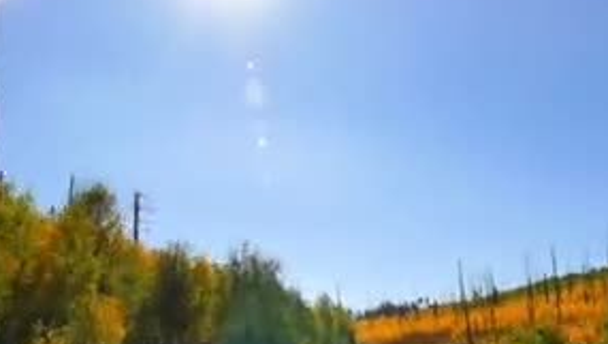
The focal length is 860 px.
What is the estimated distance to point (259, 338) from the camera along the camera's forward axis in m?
53.4

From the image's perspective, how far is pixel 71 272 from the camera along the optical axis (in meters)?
29.7

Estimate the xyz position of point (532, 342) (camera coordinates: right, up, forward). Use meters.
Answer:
(9.59, -7.20, 35.92)

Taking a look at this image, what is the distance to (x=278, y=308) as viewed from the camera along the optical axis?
2412 inches

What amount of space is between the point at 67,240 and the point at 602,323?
63.0 feet

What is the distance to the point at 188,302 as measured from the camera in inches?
1597

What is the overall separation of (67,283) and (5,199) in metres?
7.49

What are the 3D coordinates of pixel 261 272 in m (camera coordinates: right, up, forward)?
(-3.00, -7.04, 59.48)

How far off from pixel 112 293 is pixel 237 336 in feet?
53.2

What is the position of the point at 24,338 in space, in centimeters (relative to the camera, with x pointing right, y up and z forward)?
(-907, -540, 2723)

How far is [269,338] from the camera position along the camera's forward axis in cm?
5573

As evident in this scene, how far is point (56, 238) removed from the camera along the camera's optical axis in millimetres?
31171

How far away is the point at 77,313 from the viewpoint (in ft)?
80.3

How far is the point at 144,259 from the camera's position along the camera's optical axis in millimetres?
44567

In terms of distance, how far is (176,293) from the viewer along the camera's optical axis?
132 feet
